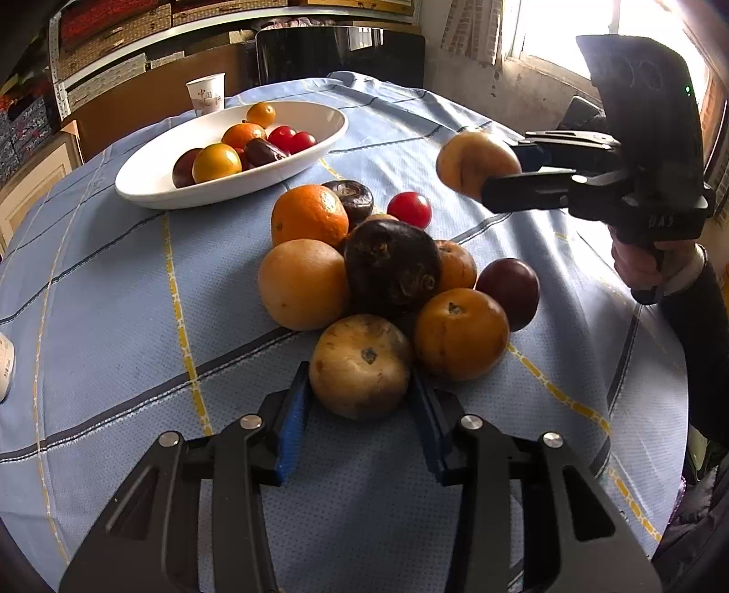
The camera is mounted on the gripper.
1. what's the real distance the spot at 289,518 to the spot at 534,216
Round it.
0.28 meters.
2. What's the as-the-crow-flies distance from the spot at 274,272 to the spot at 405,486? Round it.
0.11 meters.
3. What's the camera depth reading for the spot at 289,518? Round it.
0.08 meters.
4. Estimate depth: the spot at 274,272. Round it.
0.12 meters.
